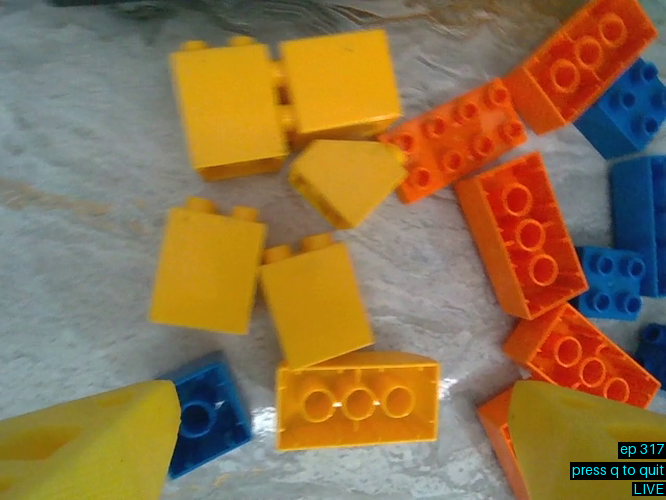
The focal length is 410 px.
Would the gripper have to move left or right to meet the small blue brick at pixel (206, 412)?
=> Left
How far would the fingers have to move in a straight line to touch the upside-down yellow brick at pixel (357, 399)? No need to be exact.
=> 7 cm
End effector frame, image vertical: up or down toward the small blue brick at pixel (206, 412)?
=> Down
